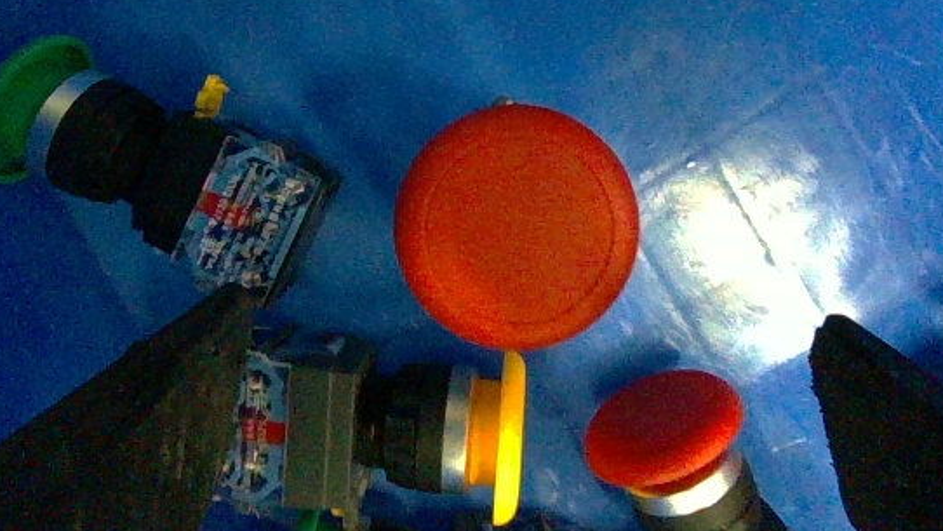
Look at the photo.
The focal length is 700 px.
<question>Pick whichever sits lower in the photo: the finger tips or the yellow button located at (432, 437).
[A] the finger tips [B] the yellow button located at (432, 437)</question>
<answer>B</answer>
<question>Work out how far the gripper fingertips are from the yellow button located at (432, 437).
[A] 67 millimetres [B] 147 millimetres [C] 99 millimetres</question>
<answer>A</answer>
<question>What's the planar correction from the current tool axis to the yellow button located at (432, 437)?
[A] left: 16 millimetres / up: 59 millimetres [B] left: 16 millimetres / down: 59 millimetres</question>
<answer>B</answer>
